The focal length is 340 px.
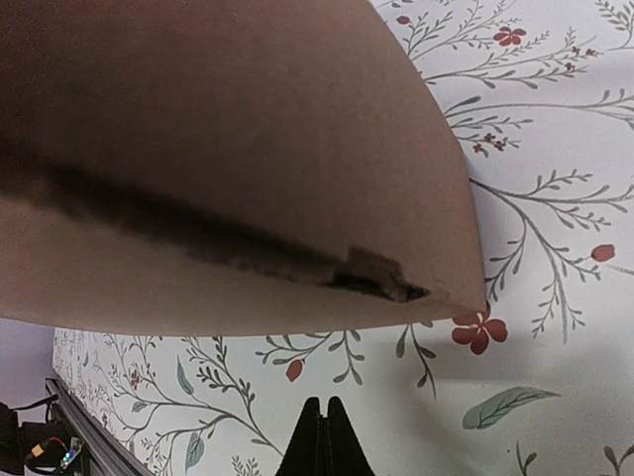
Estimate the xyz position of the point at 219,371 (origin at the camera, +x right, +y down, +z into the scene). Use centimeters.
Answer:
(-5.3, 7.2, 16.5)

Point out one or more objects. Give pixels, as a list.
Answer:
- box (228, 149)
- dark slit (376, 280)

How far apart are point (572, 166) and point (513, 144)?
2.3cm

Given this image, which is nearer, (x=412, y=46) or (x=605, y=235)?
(x=605, y=235)

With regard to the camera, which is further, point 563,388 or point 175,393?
point 175,393

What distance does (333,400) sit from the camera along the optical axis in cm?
8.8

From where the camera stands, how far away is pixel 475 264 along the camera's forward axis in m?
0.092

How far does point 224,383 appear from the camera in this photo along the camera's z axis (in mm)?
160

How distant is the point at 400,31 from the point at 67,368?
1.748 feet

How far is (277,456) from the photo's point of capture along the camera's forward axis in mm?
129

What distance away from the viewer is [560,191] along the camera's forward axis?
92 millimetres

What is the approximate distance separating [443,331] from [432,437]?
3.7 centimetres

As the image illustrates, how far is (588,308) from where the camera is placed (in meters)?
0.078

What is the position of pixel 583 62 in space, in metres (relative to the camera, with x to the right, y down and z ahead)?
(0.105, -0.068, 0.092)

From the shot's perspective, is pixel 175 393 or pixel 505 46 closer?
pixel 505 46

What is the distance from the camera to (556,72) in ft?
0.326

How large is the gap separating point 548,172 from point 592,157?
0.059 ft

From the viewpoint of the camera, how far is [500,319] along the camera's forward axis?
3.74 inches
